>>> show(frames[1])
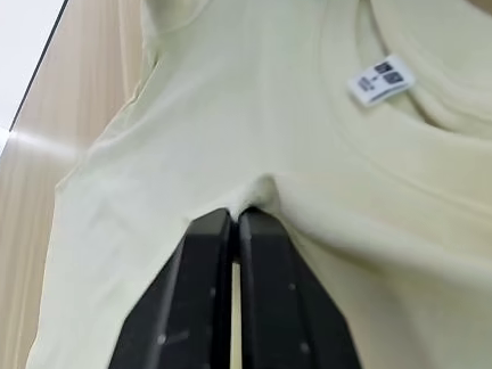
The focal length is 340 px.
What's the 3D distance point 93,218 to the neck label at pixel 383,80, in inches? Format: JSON {"estimate_in": 8.7}
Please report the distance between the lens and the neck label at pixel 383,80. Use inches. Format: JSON {"estimate_in": 4.5}
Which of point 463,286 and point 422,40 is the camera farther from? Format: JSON {"estimate": "point 422,40"}
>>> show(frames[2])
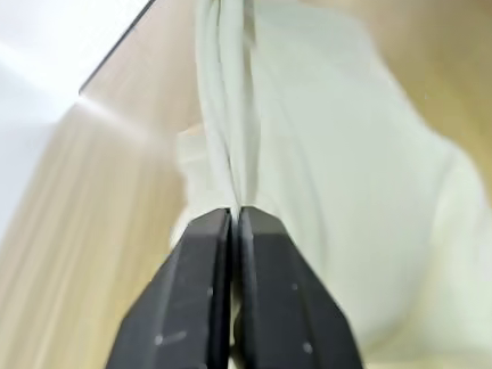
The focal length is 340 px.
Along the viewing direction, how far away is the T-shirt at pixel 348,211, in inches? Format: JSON {"estimate_in": 6.2}
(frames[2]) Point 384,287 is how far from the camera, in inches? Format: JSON {"estimate_in": 5.6}
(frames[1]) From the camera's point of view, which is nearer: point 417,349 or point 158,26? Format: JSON {"estimate": "point 417,349"}
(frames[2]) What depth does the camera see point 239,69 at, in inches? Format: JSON {"estimate_in": 4.8}
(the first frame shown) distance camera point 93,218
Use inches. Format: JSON {"estimate_in": 10.1}
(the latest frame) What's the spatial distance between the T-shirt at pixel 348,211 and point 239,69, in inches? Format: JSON {"estimate_in": 3.1}
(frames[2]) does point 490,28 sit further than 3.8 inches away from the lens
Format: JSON {"estimate": true}
